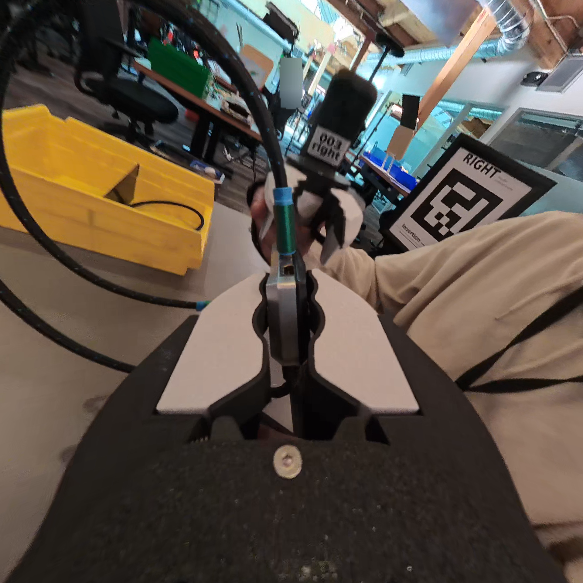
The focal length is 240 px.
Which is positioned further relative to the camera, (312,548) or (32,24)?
(32,24)

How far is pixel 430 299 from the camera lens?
46.2cm

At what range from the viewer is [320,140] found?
25.8 centimetres

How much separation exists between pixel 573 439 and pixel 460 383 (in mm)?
115

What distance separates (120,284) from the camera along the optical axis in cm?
35.3

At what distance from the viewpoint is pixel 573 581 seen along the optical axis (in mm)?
219

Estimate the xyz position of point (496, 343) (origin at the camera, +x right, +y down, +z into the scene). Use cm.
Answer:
(30.0, 7.6, 35.8)

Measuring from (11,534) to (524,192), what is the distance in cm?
87.9

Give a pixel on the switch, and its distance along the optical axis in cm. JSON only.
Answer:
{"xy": [282, 315], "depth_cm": 10.5}

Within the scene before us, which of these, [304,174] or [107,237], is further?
[107,237]

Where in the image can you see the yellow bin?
[104, 195]

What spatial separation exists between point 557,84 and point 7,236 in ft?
17.163

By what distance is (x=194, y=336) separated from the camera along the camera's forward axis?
84 mm

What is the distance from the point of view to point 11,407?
0.215 m

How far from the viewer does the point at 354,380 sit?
6.9 cm

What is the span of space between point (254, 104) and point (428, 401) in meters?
0.120

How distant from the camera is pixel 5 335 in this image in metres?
0.249

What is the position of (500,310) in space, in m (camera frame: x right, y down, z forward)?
(0.315, 0.029, 0.368)

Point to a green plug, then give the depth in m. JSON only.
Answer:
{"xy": [284, 228], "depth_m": 0.121}

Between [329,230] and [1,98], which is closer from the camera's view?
[1,98]
